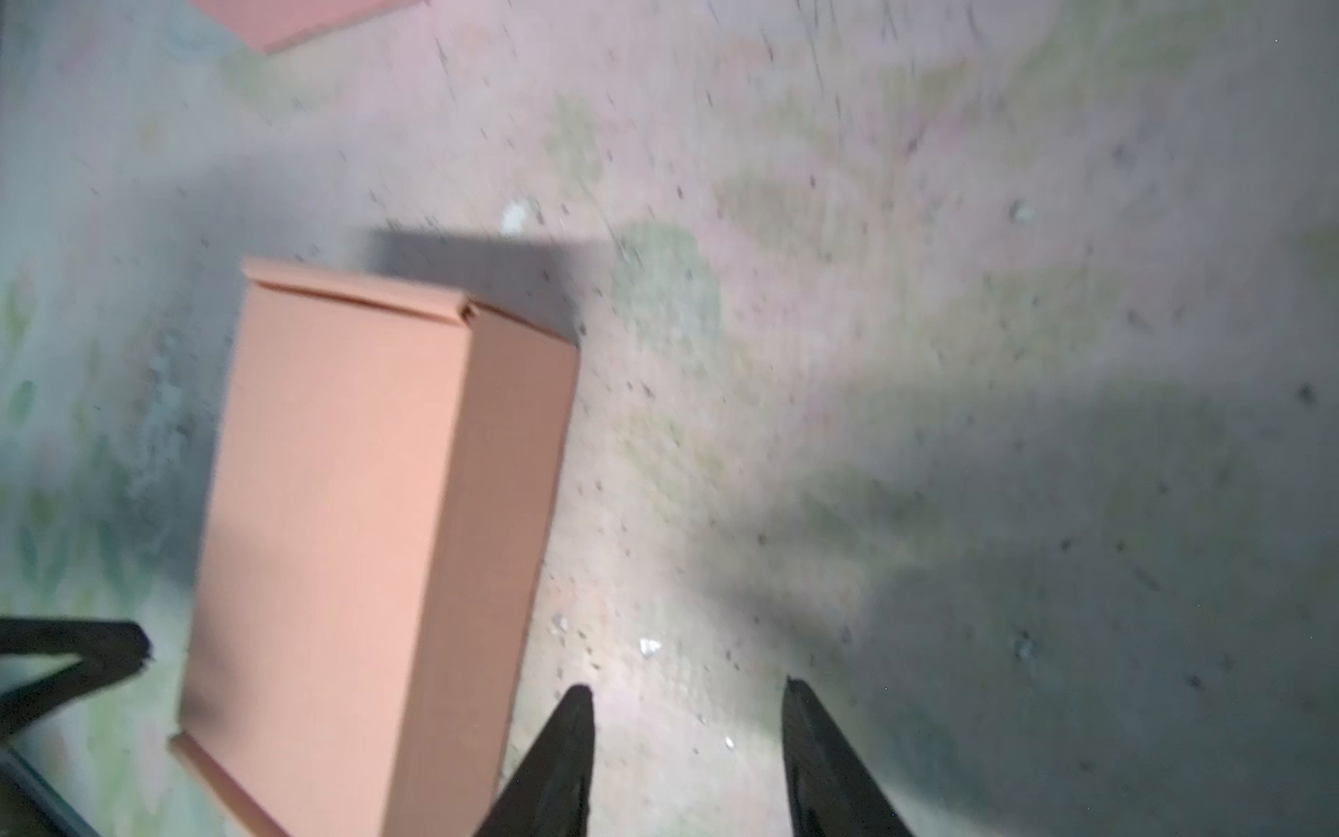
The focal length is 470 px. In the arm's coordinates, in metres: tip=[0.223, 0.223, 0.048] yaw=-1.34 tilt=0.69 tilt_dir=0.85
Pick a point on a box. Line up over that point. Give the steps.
Box: at (397, 408)
Going straight down, the gripper lands at: (733, 648)
Error right in the picture: about -0.074 m
Error up in the picture: about 0.060 m
Picture right, in the arm's axes = (cos(yaw), sin(yaw)) = (cos(-1.34), sin(-1.34)) = (0.229, -0.973)
Picture up, in the arm's axes = (-sin(yaw), cos(yaw)) = (0.973, 0.229)
Move = error right * picture right + error up * picture up = -0.074 * (0.229, -0.973) + 0.060 * (0.973, 0.229) = (0.041, 0.086) m
New position = tip + move = (0.223, 0.223) + (0.041, 0.086) = (0.264, 0.309) m
Distance to move = sqrt(0.041^2 + 0.086^2) = 0.095 m
Already lined up (within 0.02 m)? 0.095 >= 0.02, so no
